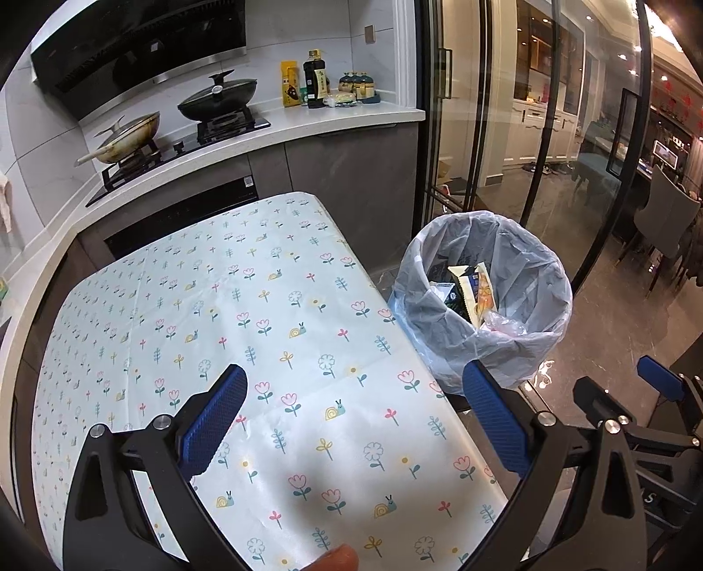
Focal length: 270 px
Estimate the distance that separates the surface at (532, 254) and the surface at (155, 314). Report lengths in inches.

23.4 in or so.

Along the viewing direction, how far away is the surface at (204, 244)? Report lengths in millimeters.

Approximately 424 mm.

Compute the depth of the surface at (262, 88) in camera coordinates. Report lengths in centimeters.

About 100.3 cm from the camera.

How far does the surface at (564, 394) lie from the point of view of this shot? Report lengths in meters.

The camera is 0.841 m from the surface at (564, 394).

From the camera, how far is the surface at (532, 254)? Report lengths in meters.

It's 0.375 m away.

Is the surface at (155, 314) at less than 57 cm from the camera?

Yes.

